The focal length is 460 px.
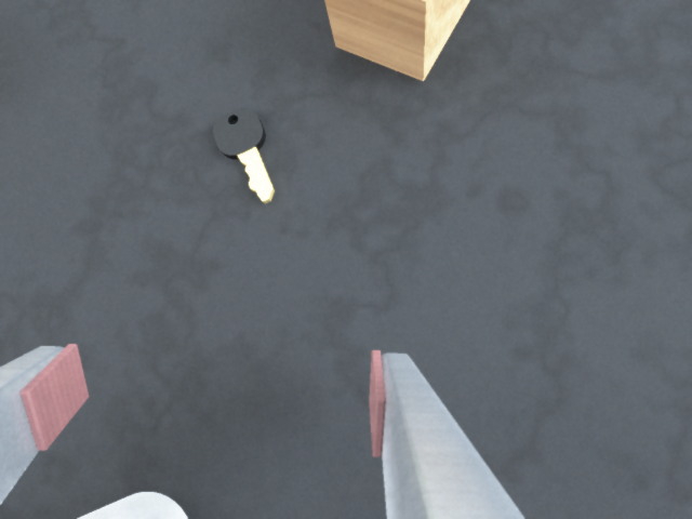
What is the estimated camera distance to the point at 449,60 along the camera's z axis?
0.551 feet

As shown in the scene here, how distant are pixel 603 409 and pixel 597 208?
0.062 m

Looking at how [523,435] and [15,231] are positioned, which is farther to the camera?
[15,231]

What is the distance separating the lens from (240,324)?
0.155 meters

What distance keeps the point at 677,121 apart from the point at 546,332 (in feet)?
0.273

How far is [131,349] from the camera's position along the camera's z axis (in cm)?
15.9

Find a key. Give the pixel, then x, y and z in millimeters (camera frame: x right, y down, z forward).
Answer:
[244,147], at (-37, -41, 167)

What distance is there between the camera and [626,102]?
0.155 metres

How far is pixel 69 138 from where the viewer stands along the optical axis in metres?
0.184

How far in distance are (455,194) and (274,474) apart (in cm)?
10.8

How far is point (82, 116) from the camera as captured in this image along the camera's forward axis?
0.609 feet

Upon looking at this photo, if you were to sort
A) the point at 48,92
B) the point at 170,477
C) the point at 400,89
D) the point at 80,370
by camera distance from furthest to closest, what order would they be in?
the point at 48,92
the point at 400,89
the point at 170,477
the point at 80,370

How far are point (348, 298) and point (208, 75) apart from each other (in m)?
0.107

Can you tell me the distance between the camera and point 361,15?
15.2 centimetres

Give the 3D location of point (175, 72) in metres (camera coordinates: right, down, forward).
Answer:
(-0.068, -0.075, 0.184)

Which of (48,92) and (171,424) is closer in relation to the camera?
(171,424)

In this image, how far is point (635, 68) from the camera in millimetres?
157

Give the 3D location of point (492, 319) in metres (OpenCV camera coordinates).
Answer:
(0.046, 0.019, 0.144)
